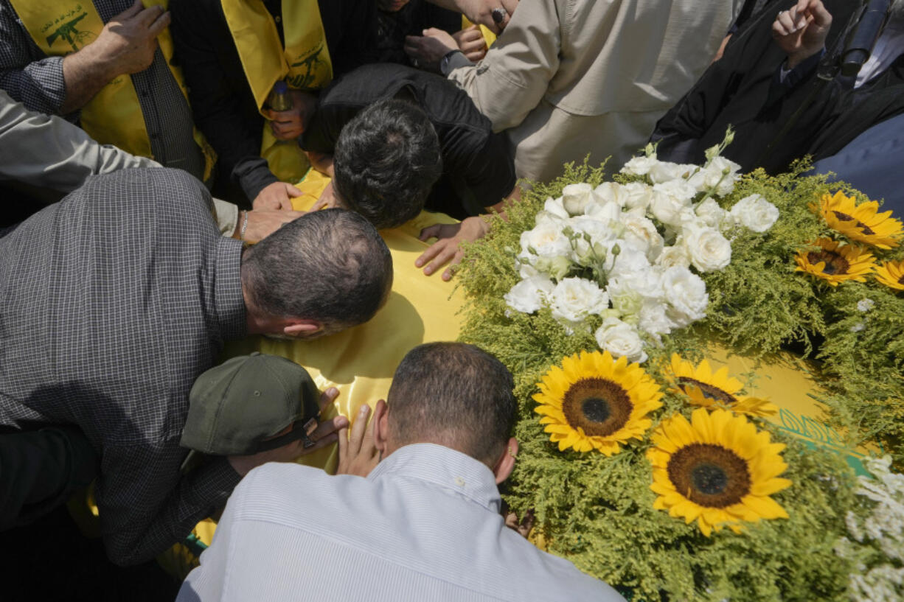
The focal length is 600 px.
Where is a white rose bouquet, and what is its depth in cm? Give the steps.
Position in the image: (633, 250)
Opposite edges: (511, 309), (758, 195)
Size in the image = √((758 - 511)² + (309 - 195)²) = 272 px
Real size ≈ 39.7 cm
Distance = focal length · real size / size in the image = 600 · 39.7 / 272 = 87.6 cm
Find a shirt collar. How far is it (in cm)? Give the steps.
Position in the image: (442, 471)
Opposite edges: (387, 457), (498, 489)
Size in the image = √((498 - 387)² + (489 - 457)²) = 116 px
Real size ≈ 15.2 cm
Distance = focal length · real size / size in the image = 600 · 15.2 / 116 = 78.6 cm
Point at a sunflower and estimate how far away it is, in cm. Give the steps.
Position in the image: (715, 471)
Opposite edges: (652, 447), (789, 485)
Size in the image = √((789 - 652)² + (485 - 447)²) = 142 px
Real size ≈ 16.6 cm
Distance = focal length · real size / size in the image = 600 · 16.6 / 142 = 70.1 cm
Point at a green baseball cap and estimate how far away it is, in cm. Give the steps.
Position in the image: (251, 407)
Opposite edges: (185, 423), (317, 390)
Size in the image = √((317 - 185)² + (423 - 390)²) = 136 px
Real size ≈ 20.4 cm
Distance = focal length · real size / size in the image = 600 · 20.4 / 136 = 90.0 cm
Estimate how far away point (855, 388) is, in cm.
92.8
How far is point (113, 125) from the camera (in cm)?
132.4
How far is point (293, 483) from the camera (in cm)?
73.3
